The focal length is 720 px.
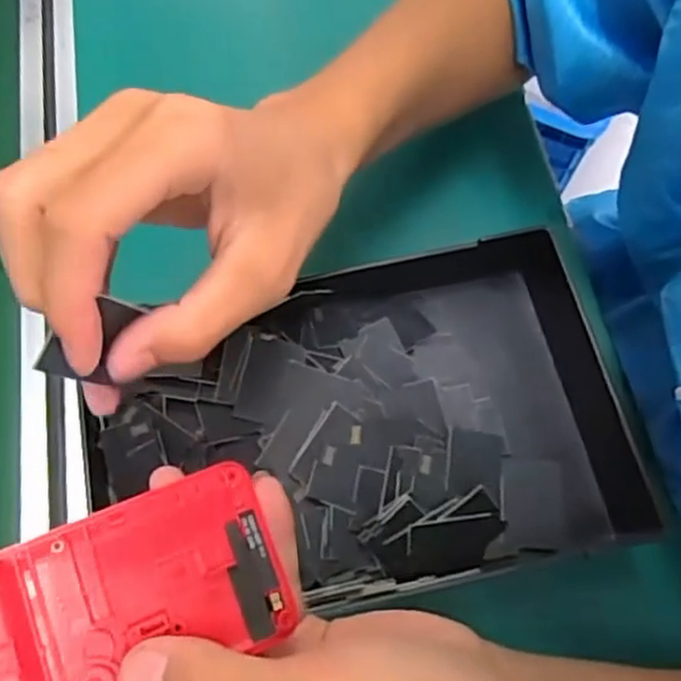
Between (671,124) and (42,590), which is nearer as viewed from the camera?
(42,590)

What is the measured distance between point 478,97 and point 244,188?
205 mm

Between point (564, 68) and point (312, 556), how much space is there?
26.3cm

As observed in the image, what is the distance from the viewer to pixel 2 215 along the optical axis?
0.685ft

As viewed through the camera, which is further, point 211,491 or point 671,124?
point 671,124

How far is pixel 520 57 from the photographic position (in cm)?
38.3

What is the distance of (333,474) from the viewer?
0.36 meters

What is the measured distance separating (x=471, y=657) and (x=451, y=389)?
0.17m

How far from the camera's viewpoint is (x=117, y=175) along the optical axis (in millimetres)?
208

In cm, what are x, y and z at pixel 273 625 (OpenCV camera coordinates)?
(-2.4, 9.4, 25.2)

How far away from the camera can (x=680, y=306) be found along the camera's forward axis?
32.7 cm

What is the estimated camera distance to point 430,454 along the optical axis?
371 millimetres

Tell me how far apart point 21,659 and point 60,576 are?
2.5 centimetres

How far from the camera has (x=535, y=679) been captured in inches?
10.02

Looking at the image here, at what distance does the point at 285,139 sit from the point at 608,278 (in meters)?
0.30

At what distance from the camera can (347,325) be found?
39.9 cm

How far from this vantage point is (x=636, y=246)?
0.39 metres

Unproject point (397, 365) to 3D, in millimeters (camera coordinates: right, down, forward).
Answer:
(28, 11, 387)

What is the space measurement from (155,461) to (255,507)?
0.10 metres

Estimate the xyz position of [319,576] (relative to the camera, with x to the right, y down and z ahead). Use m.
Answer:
(-0.012, 0.110, 0.354)
